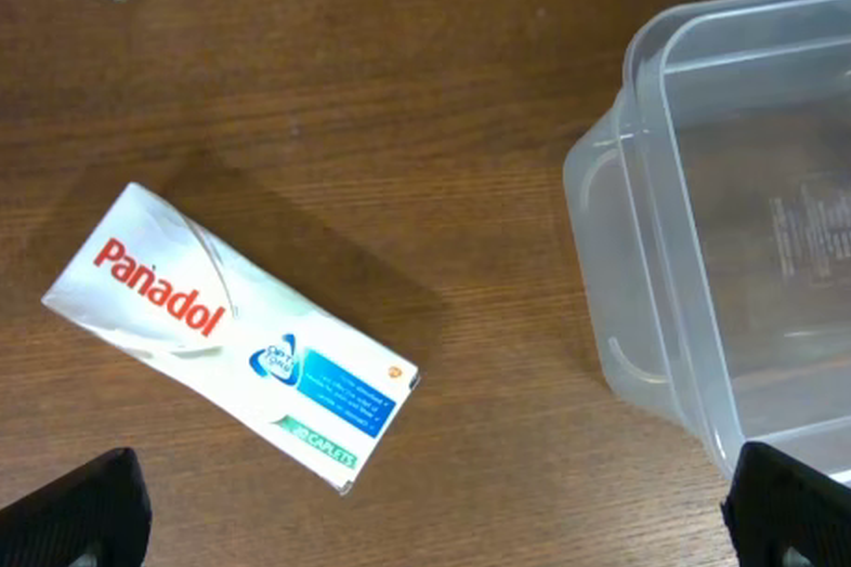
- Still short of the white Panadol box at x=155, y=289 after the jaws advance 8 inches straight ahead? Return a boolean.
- false
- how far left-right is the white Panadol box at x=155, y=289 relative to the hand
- left by 9.6 centimeters
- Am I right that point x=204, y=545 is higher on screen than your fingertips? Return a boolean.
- false
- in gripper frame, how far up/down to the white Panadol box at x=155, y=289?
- down by 2.3 centimeters
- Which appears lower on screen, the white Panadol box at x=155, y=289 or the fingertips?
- the fingertips
